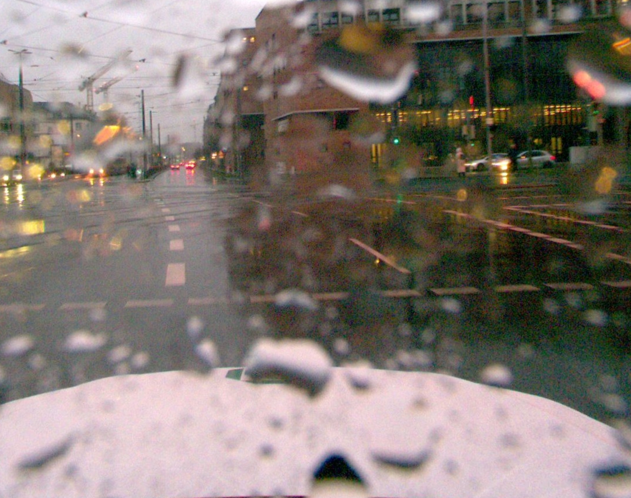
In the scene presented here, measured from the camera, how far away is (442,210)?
15.5 meters

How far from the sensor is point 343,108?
189 feet

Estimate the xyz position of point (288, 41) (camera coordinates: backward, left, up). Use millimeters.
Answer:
(-58329, 2932, 22060)

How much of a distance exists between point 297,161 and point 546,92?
81.7 ft

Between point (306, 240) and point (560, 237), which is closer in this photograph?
point (560, 237)

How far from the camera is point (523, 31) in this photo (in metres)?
56.1

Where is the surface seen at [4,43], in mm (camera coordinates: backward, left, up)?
(-22434, 13528, 8724)

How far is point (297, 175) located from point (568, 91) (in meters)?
27.4

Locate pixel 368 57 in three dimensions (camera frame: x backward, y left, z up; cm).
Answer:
(-5681, -540, 1952)

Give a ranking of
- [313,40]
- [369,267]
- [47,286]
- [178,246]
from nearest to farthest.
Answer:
[47,286] → [369,267] → [178,246] → [313,40]

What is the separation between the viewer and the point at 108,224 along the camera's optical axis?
15.7 meters

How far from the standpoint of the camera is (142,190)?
160 feet

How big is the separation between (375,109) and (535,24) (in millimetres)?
17789

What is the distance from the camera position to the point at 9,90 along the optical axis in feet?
75.4

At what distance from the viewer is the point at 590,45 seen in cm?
3766

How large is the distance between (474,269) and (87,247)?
6906 mm

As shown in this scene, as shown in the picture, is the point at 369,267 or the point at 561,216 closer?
the point at 369,267

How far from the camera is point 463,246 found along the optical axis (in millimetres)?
9723

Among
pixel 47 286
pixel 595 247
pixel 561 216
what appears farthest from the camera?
pixel 561 216

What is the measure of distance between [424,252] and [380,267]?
1.36 meters

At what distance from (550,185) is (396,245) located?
595 inches

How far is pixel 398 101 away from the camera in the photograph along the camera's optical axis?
4962 cm

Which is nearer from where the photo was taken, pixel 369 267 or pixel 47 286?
pixel 47 286
